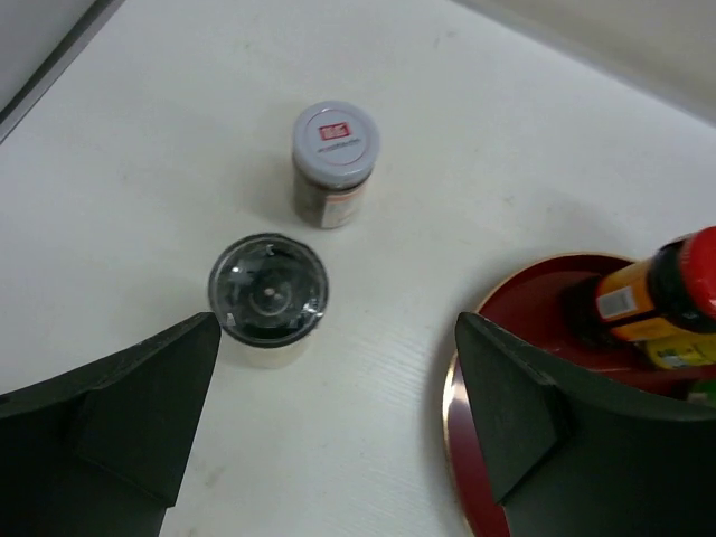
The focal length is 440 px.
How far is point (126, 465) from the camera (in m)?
0.090
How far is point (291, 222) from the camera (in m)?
0.379
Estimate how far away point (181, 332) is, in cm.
12.1
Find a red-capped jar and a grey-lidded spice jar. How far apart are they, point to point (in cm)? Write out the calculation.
Red-capped jar: at (660, 297), depth ~ 28.9 cm
Grey-lidded spice jar: at (337, 139), depth ~ 30.1 cm
Offset in the image plane ~ 24.2 cm
Depth offset = 30.1 - 28.9 = 1.2 cm
Total distance = sqrt(offset in the image plane**2 + depth offset**2) = sqrt(24.2**2 + 1.2**2) = 24.2 cm
